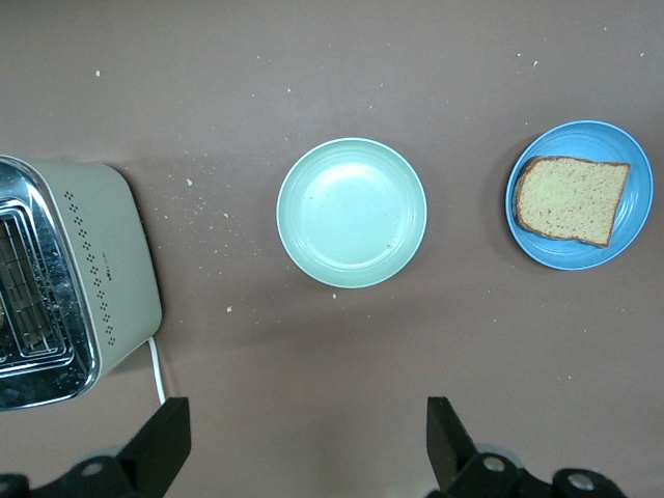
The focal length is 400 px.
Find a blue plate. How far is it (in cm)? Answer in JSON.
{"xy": [596, 140], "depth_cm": 53.5}
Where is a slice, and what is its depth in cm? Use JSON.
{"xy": [568, 196], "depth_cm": 52.8}
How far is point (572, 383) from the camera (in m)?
0.600
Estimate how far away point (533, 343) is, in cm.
58.8
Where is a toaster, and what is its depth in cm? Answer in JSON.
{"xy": [79, 295], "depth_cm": 38.7}
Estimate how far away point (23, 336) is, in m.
0.388
